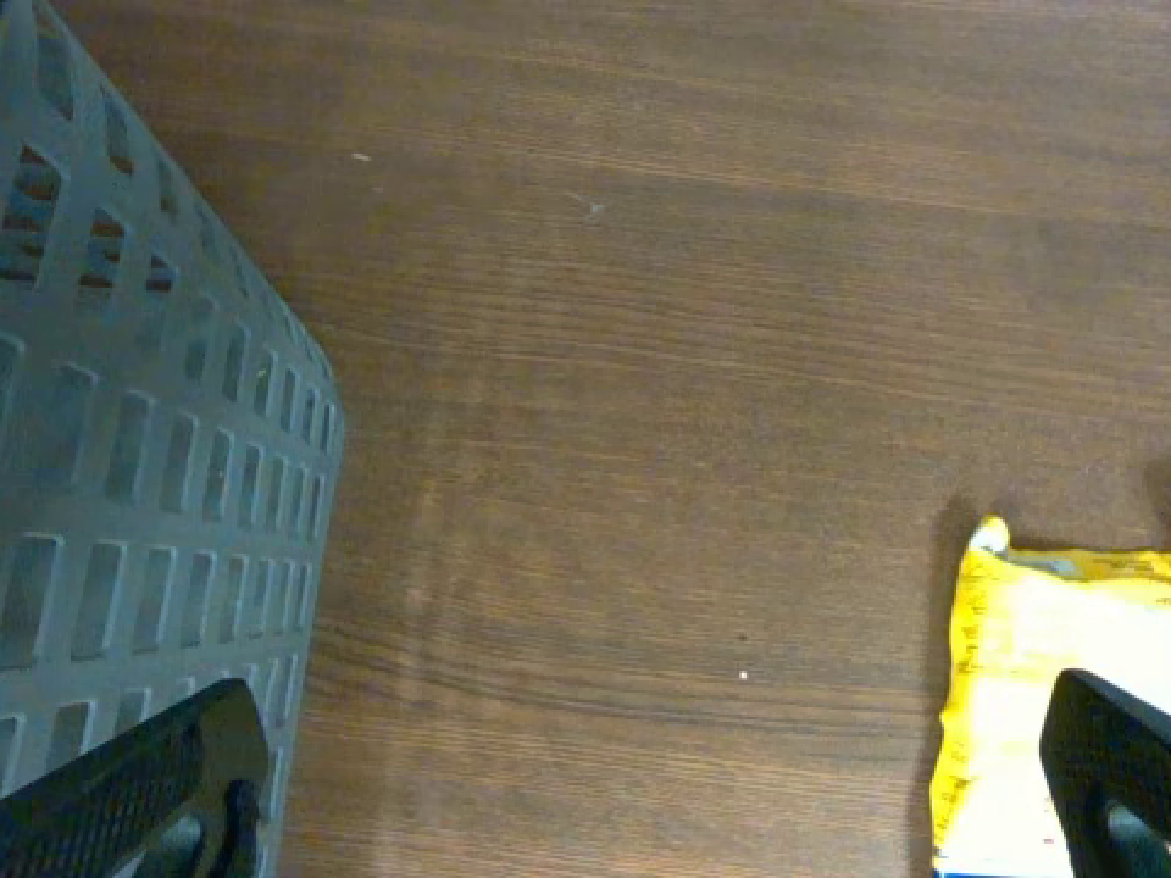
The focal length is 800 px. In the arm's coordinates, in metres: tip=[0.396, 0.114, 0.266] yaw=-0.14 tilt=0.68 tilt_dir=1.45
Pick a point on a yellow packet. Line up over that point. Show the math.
Yellow packet: pixel (1099, 610)
Spot straight below the gripper: (666, 649)
Gap right in the picture ≈ 0.189 m
Gap up in the picture ≈ 0.019 m
Picture right, in the arm's axes = (cos(yaw), sin(yaw)) = (cos(-0.14), sin(-0.14)) = (0.990, -0.140)
Picture up, in the arm's axes = (-sin(yaw), cos(yaw)) = (0.140, 0.990)
Move = gap right × picture right + gap up × picture up = 0.189 × (0.990, -0.140) + 0.019 × (0.140, 0.990) = (0.190, -0.008) m
New position = tip + move = (0.396, 0.114) + (0.190, -0.008) = (0.586, 0.106) m
Distance to move = √(0.190² + (-0.008)²) = 0.190 m
Already lined up (within 0.02 m)? 0.190 ≥ 0.02, so no
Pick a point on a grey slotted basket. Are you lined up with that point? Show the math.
Grey slotted basket: pixel (111, 425)
Spot straight below the gripper: (666, 649)
Gap right in the picture ≈ -0.134 m
Gap up in the picture ≈ 0.057 m
Picture right, in the arm's axes = (cos(yaw), sin(yaw)) = (cos(-0.14), sin(-0.14)) = (0.990, -0.140)
Picture up, in the arm's axes = (-sin(yaw), cos(yaw)) = (0.140, 0.990)
Move = gap right × picture right + gap up × picture up = -0.134 × (0.990, -0.140) + 0.057 × (0.140, 0.990) = (-0.125, 0.075) m
New position = tip + move = (0.396, 0.114) + (-0.125, 0.075) = (0.271, 0.189) m
Distance to move = √((-0.125)² + 0.075²) = 0.146 m
Lined up (within 0.02 m)? 0.146 ≥ 0.02, so no
